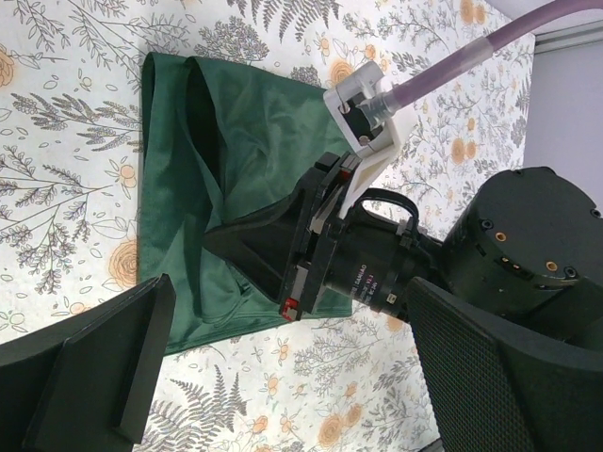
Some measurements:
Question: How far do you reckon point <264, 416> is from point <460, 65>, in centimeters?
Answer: 38 cm

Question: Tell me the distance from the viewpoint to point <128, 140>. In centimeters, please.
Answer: 30 cm

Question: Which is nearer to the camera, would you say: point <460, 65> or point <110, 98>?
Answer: point <460, 65>

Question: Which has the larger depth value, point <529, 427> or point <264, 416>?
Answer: point <264, 416>

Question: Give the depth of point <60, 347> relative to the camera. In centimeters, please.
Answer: 8 cm

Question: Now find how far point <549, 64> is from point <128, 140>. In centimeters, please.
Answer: 83 cm

